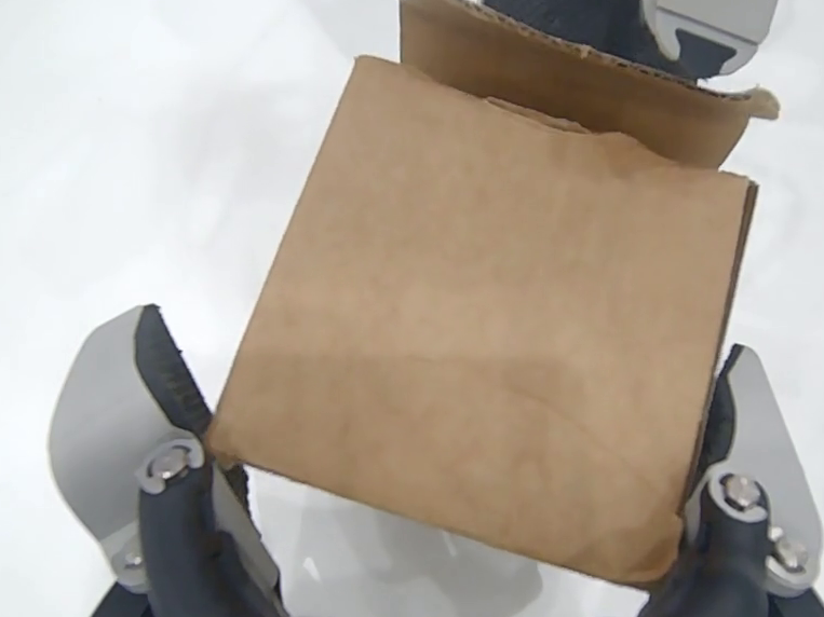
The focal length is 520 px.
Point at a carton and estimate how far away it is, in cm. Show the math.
Pixel: (486, 331)
Endpoints: (432, 524), (584, 48)
Apparent size = √((584 - 432)² + (524 - 48)²) = 500 px
Physical size ≈ 8.7 cm
Depth = focal length · physical size / apparent size = 520 · 8.7 / 500 = 9.0 cm
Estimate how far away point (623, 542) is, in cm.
8.5
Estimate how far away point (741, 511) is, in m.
0.08
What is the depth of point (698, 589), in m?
0.07
